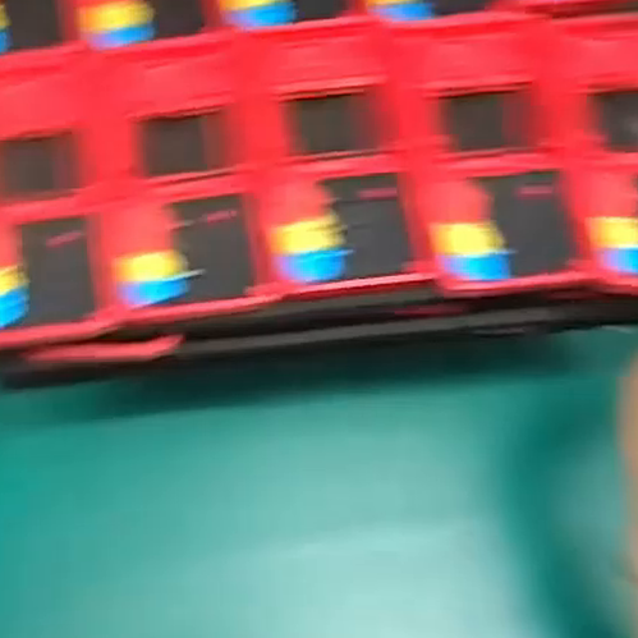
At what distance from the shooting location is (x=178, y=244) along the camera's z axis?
0.35 m

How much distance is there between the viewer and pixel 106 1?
395 millimetres

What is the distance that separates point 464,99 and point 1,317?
21.8 centimetres

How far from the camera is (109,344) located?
355 millimetres

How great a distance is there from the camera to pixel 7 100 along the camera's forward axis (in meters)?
0.36

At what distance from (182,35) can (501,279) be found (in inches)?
6.88

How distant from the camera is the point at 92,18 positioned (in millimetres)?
389

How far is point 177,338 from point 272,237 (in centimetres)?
5.8

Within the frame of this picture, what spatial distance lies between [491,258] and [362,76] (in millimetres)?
96

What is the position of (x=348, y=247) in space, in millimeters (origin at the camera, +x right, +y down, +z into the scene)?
(10, -29, 360)

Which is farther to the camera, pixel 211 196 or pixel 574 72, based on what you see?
pixel 574 72

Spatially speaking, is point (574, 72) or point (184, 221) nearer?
point (184, 221)

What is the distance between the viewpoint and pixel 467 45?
15.70 inches

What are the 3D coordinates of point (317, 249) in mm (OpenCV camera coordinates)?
(-2, -28, 358)

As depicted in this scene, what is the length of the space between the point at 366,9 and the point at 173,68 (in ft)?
0.29

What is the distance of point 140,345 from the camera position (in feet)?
1.18

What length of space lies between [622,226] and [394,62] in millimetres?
116

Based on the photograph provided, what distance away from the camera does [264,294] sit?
34.9 centimetres

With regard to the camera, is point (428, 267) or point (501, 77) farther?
point (501, 77)

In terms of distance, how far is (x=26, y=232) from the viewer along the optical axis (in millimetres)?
344

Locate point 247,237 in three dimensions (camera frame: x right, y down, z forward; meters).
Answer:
(-0.030, -0.033, 0.355)
